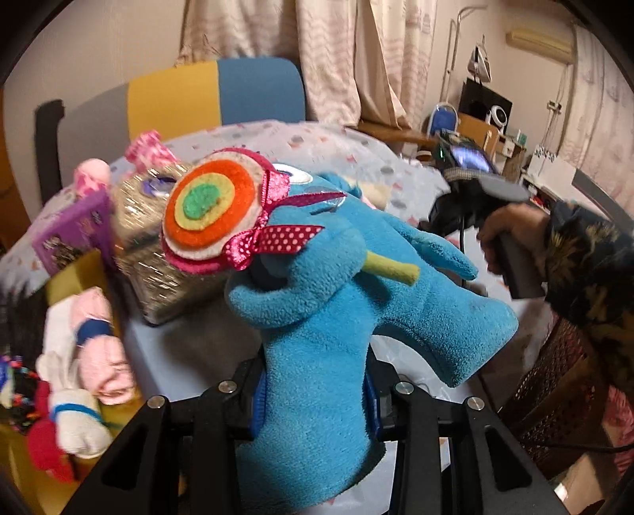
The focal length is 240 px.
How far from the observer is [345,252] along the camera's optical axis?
83 mm

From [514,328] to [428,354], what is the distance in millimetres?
53

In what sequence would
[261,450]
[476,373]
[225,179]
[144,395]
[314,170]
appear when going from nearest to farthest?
[261,450]
[225,179]
[144,395]
[476,373]
[314,170]

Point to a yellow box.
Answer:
[75, 277]

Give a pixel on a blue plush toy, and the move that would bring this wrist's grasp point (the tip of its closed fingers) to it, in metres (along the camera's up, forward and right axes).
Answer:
(329, 317), offset (0.019, -0.039, 0.006)

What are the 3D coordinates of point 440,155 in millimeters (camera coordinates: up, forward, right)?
(154, 252, 160)

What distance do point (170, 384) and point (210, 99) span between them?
0.980 metres

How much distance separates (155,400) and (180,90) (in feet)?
3.413

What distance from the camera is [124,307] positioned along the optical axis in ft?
0.678

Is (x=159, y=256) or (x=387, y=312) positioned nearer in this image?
(x=387, y=312)

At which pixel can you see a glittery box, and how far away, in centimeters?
(155, 247), 15.6 centimeters

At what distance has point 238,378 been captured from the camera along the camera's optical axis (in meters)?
0.082

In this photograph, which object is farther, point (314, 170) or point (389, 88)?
point (389, 88)

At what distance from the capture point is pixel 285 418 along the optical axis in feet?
0.236

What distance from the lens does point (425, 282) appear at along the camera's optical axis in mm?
106

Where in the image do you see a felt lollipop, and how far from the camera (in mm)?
[210, 212], 86 mm

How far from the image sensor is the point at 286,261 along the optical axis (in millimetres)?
83

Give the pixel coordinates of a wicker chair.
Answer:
(555, 396)

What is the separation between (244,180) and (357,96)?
126.1 cm

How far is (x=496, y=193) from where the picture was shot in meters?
0.179

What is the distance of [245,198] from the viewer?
8.8 centimetres

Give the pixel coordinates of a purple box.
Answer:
(75, 233)

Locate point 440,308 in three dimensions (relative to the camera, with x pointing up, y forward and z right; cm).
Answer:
(-1.5, 10.3, 5.9)
